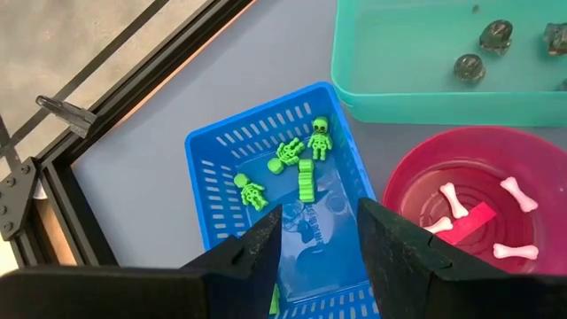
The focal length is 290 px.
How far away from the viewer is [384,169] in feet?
0.743

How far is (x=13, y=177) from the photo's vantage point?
0.289m

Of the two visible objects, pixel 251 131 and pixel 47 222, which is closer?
pixel 251 131

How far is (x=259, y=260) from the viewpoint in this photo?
0.062 meters

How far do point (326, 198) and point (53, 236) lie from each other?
0.884 feet

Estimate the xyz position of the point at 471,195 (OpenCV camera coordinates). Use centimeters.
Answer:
(13.3, 2.3, 20.4)

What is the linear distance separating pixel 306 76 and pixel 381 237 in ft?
0.668

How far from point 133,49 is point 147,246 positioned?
1.386 m

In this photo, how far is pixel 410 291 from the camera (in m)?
0.068

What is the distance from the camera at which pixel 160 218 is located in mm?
263

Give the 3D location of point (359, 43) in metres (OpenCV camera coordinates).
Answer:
(0.065, -0.106, 0.255)

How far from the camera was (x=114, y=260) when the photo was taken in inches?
10.34

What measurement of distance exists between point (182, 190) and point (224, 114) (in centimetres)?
8.0

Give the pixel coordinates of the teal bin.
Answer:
(399, 89)

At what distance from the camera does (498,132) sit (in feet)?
0.571

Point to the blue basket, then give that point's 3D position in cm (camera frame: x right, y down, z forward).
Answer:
[232, 168], at (-4.6, 0.5, 24.8)

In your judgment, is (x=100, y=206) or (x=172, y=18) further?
(x=172, y=18)

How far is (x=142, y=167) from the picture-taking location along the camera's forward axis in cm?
28.0

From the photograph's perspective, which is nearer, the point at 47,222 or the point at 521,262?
the point at 521,262
